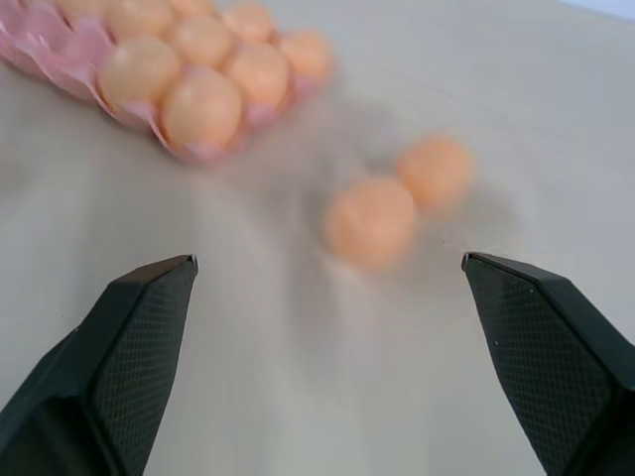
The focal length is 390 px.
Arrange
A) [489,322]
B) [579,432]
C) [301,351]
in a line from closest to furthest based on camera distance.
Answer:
[579,432] < [489,322] < [301,351]

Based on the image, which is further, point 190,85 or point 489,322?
point 190,85

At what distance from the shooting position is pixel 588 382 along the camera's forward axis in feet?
0.197

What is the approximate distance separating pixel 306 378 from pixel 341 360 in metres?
0.016

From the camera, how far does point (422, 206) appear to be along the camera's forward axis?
0.683ft

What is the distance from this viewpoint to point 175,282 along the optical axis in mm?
86

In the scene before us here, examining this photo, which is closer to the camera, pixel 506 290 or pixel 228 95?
pixel 506 290

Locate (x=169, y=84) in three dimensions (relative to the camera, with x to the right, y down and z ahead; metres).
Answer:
(-0.082, -0.088, 0.225)

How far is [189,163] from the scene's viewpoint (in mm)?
232

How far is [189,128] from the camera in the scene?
211 millimetres

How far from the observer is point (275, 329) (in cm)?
16.3

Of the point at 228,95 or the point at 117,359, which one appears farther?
the point at 228,95

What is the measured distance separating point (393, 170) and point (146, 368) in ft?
0.639

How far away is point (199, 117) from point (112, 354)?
0.572 ft

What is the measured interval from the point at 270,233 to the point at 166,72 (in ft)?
0.382

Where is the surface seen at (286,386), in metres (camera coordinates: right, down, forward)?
(-0.010, 0.055, 0.146)

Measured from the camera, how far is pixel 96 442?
0.188ft

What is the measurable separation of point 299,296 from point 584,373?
0.409ft

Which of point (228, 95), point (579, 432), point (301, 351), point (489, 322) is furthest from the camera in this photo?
point (228, 95)

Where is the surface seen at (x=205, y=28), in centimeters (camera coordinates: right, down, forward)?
(-6.9, -13.7, 25.5)

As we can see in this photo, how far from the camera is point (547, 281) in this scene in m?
0.075

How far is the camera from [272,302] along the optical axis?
0.566ft
